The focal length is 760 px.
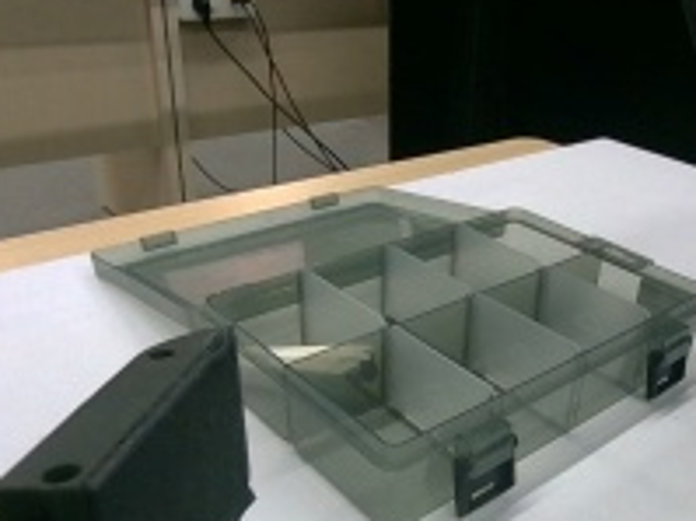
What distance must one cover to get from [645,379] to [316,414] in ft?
0.517

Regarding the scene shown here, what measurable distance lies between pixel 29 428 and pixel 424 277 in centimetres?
18.2

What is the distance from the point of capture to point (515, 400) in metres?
0.272

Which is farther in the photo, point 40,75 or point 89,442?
point 40,75

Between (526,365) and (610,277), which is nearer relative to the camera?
(526,365)

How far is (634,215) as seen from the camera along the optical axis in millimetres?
565

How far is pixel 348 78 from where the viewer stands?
4.334ft

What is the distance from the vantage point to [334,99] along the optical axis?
1318 millimetres

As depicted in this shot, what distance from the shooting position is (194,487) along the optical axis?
8.0 centimetres

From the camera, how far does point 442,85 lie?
128.4 centimetres

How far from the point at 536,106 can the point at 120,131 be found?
0.628m

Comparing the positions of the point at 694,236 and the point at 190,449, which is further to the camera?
the point at 694,236

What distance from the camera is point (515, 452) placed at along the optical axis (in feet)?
0.946

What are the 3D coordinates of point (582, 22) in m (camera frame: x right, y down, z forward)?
(0.349, -0.354, 1.114)

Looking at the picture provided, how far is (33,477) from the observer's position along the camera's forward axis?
0.213 feet

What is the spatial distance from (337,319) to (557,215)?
28.6 centimetres

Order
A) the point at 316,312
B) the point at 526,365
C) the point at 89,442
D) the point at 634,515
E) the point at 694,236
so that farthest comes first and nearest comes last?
1. the point at 694,236
2. the point at 316,312
3. the point at 526,365
4. the point at 634,515
5. the point at 89,442

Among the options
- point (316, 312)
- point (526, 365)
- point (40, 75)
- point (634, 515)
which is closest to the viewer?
point (634, 515)

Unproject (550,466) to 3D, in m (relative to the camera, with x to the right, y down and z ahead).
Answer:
(0.081, 0.083, 0.292)

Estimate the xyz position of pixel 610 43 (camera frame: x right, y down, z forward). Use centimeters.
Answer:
(38.2, -31.6, 108.1)

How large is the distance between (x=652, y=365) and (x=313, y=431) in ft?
0.509

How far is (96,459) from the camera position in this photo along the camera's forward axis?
2.58 inches

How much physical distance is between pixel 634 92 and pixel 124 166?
29.49 inches
